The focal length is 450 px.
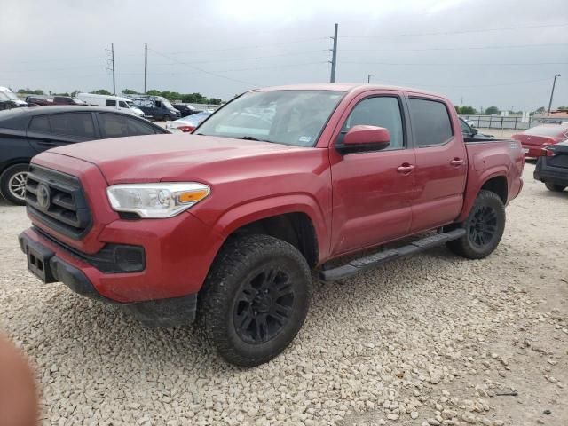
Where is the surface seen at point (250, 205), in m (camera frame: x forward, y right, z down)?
(2.68, -0.20, -0.04)

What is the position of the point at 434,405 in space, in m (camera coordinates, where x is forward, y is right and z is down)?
(2.69, 0.90, 1.15)

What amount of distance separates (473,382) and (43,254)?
9.24ft

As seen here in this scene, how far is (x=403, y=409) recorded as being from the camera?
2.63 m

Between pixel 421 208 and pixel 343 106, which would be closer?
pixel 343 106

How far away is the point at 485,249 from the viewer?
5203 millimetres

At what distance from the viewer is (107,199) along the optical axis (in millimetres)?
2416

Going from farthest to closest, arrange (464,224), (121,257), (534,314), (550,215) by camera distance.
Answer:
1. (550,215)
2. (464,224)
3. (534,314)
4. (121,257)

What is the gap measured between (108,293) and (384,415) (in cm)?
170

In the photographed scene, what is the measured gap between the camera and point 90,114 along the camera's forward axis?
728 cm

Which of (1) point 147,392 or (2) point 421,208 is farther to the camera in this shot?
(2) point 421,208

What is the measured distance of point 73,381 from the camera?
8.86ft

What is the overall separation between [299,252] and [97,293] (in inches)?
50.4

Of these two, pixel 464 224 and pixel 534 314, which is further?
pixel 464 224

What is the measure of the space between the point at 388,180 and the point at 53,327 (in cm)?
276

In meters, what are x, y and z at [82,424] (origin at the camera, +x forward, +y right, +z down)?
(2.39, -1.07, 1.12)

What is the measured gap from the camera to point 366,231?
11.7 ft

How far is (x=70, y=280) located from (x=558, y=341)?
3.52 m

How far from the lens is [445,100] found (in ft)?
15.5

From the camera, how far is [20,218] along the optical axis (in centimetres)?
602

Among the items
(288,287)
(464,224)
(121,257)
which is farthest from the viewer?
(464,224)

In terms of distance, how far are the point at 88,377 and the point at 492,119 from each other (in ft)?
167

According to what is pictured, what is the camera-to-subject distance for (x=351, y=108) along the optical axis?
11.4 ft
